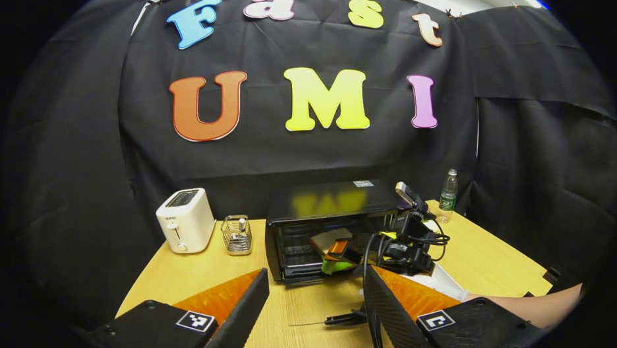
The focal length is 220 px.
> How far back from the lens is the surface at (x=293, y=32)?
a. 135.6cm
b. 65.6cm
b
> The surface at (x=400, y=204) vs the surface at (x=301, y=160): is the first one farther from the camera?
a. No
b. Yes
a
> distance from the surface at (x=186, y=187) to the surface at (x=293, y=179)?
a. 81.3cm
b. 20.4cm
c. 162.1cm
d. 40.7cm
d
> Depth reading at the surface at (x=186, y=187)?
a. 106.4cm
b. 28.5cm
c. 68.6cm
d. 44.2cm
c
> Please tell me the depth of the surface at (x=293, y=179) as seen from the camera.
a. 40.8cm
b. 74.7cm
b
